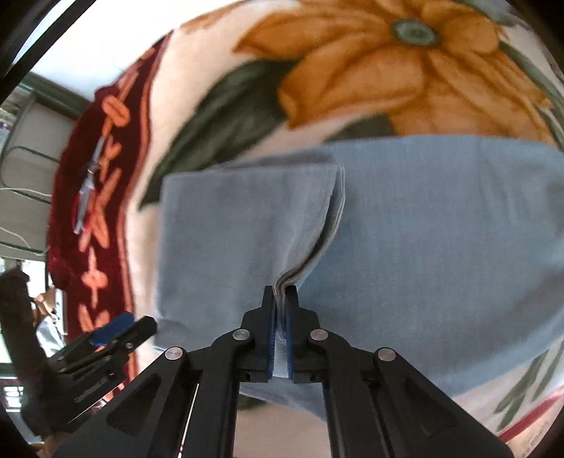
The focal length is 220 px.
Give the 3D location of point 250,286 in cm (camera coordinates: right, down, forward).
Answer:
(-2.2, 3.4, 14.7)

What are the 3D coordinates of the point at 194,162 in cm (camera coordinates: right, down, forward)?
(-9.7, -8.1, 21.5)

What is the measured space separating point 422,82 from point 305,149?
0.531 feet

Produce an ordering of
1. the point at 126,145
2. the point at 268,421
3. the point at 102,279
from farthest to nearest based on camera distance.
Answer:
the point at 126,145, the point at 102,279, the point at 268,421

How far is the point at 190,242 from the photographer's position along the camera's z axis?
16.7 centimetres

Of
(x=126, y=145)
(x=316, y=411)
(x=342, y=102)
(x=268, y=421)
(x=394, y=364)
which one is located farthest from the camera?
(x=126, y=145)

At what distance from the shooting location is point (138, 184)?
0.827 ft

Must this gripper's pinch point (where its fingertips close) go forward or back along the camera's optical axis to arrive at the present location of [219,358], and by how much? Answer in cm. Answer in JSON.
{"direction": "back", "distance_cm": 6.4}

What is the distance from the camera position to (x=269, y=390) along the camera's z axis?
0.14m

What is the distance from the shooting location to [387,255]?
0.411ft

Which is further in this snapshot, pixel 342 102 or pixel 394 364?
pixel 342 102

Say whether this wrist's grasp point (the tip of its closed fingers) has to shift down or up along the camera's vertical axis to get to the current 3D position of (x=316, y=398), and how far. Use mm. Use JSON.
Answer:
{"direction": "down", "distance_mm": 76}

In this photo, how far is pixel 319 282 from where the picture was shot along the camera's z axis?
13.7cm

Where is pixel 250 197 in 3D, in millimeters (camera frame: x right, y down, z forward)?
(-23, -29, 156)

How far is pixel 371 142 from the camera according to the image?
13.9cm

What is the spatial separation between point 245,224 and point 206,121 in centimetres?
16.9

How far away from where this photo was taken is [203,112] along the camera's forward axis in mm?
236

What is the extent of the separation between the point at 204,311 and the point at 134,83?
19.02 inches

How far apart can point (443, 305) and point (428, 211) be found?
0.06 meters

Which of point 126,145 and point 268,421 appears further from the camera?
point 126,145

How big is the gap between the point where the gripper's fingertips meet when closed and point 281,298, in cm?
1.1

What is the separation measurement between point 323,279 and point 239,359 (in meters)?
0.08

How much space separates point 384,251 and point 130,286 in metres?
0.28

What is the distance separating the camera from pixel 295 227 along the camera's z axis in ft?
0.47

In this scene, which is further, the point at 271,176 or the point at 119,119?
the point at 119,119

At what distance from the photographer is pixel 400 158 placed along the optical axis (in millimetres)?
131

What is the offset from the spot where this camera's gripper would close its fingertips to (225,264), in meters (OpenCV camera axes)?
(-0.042, -0.016, 0.026)
